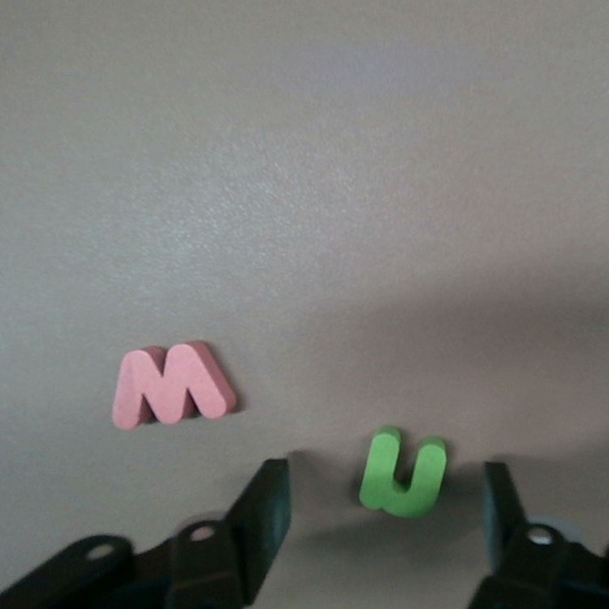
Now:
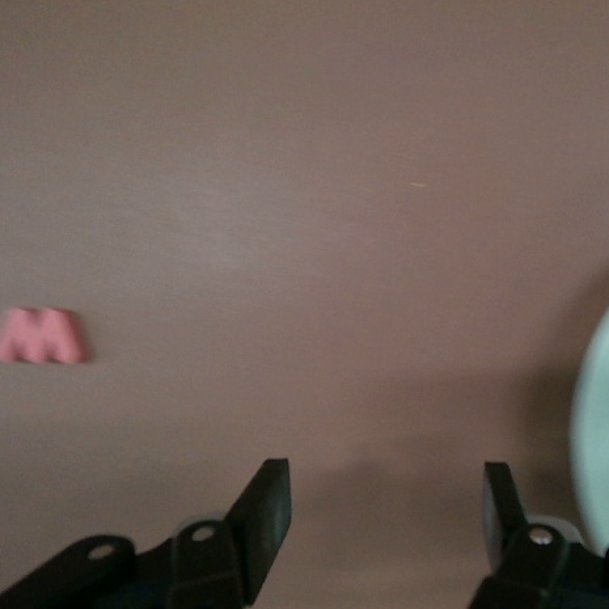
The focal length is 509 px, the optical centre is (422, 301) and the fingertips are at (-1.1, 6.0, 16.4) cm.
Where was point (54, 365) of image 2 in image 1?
[198, 422]
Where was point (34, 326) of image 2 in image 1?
[163, 372]
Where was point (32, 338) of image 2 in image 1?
[163, 390]
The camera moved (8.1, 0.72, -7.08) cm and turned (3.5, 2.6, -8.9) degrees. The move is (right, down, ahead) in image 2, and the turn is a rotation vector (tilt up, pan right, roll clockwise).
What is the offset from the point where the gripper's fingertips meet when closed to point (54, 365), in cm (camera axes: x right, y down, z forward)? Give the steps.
Match in image 1: (198, 422)
Lens distortion: small
With the camera's turn undone = (198, 422) rotated by (-3.5, -2.6, 8.9) degrees = (147, 419)
Parallax in x = 147 - 54 = 93 px
Pixels from centre = 147 - 422 = -275 px
Depth = (focal length * move right - pixels from centre * move ahead) / parallax = (509 * 8.1 - (-275) * (-7.08)) / 93 = (4122.9 - 1947) / 93 = 2175.9 / 93 = 23.4 cm
Right of the camera ≈ -17.2 cm
Down from the camera ≈ 3.0 cm
From the fingertips = (right, down, depth) - fingertips = (-17.2, 3.0, 23.4) - (-1.1, 6.0, 16.4) = (-16.1, -3.0, 7.0) cm
Is that point where the fingertips would close? no
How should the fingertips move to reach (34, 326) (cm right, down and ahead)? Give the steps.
Match in image 1: (163, 372)
Lens distortion: small
With the camera's turn undone = (163, 372) rotated by (-3.5, -2.6, 8.9) degrees = (120, 362)
Parallax in x = 120 - 34 = 86 px
Pixels from centre = 120 - 422 = -302 px
Depth = (focal length * move right - pixels from centre * move ahead) / parallax = (509 * 8.1 - (-302) * (-7.08)) / 86 = (4122.9 - 2138.16) / 86 = 1984.74 / 86 = 23.1 cm
Right of the camera ≈ -17.9 cm
Down from the camera ≈ 1.1 cm
From the fingertips = (right, down, depth) - fingertips = (-17.9, 1.1, 23.1) - (-1.1, 6.0, 16.4) = (-16.8, -4.9, 6.7) cm
Is that point where the fingertips would close? no
